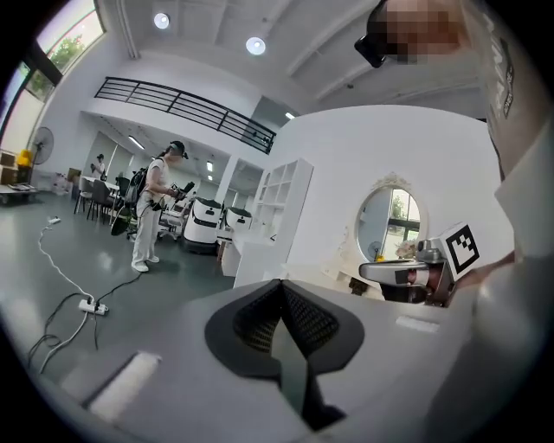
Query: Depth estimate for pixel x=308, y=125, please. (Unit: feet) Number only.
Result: 6.7
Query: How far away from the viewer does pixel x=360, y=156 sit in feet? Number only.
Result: 3.5
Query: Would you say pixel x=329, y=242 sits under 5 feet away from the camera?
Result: yep
